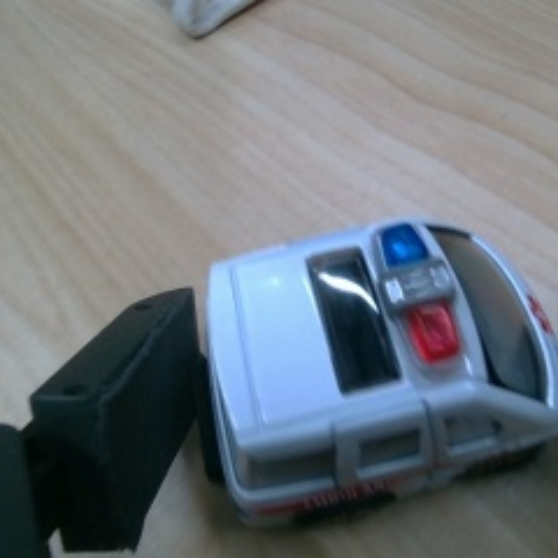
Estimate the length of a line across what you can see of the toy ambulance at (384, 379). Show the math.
Real size ~ 4.8 cm
Edge pixels: (347, 230), (413, 492)
Size in the image = sqrt((413 - 347)**2 + (492 - 230)**2) = 270 px
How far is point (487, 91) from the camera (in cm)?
14.5
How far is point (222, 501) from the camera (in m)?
0.094
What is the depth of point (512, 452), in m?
0.090
